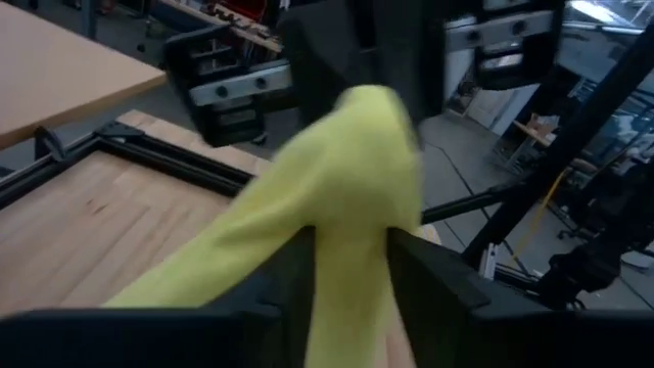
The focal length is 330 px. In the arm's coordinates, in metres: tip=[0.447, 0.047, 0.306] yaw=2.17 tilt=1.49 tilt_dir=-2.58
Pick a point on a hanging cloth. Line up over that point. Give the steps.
Hanging cloth: pixel (352, 204)
Spot straight below the gripper: (359, 244)
Error right in the picture ≈ -0.009 m
Error up in the picture ≈ -0.002 m
Picture right, in the arm's axes = (cos(yaw), sin(yaw)) = (cos(2.17), sin(2.17)) = (-0.564, 0.826)
Picture up, in the arm's axes = (-sin(yaw), cos(yaw)) = (-0.826, -0.564)
Move = error right × picture right + error up × picture up = -0.009 × (-0.564, 0.826) + (-0.002) × (-0.826, -0.564) = (0.007, -0.006) m
Goal = tip + move = (0.447, 0.047) + (0.007, -0.006) = (0.454, 0.041) m
Length of the move = √(0.007² + (-0.006)²) = 0.009 m
Lined up to begin with (within 0.02 m)? 0.009 < 0.02, so yes
